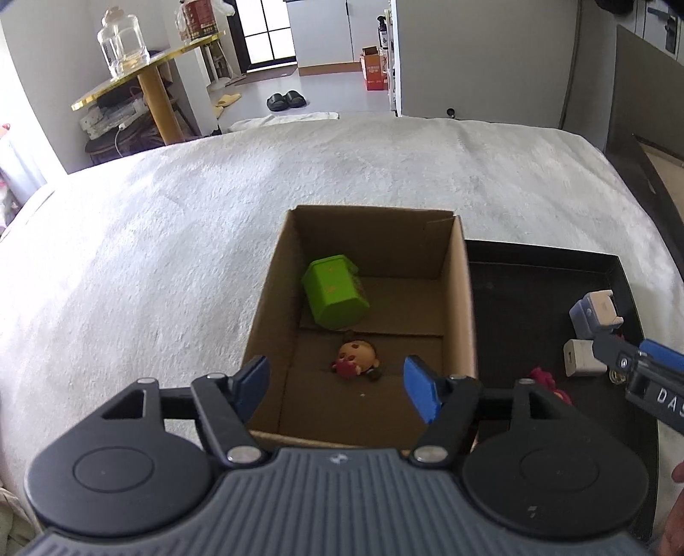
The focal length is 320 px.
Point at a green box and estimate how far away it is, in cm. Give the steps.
Pixel: (333, 288)
Opposite edges: (324, 258), (346, 326)
Span in the image = √((346 − 324)² + (326 − 258)²) = 71 px
Actual span ≈ 6.8 cm
Distance = focal length × actual span / span in the image = 320 × 6.8 / 71 = 30.6 cm
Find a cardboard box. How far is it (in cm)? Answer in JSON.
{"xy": [409, 257], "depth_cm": 31.1}
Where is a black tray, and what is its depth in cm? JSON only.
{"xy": [526, 288], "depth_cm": 32.3}
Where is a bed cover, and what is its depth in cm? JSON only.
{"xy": [134, 265], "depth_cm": 43.5}
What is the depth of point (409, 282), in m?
0.334
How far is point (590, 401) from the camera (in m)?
0.235
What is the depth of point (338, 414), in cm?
26.4
